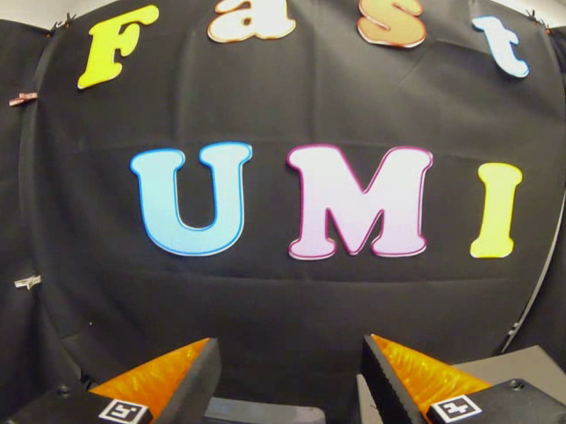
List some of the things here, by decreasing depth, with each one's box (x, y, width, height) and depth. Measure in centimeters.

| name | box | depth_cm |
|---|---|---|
| pink letter M | [287, 145, 145, 115] | 68.6 |
| blue letter U | [130, 142, 122, 114] | 68.4 |
| yellow letter I | [470, 162, 52, 96] | 64.5 |

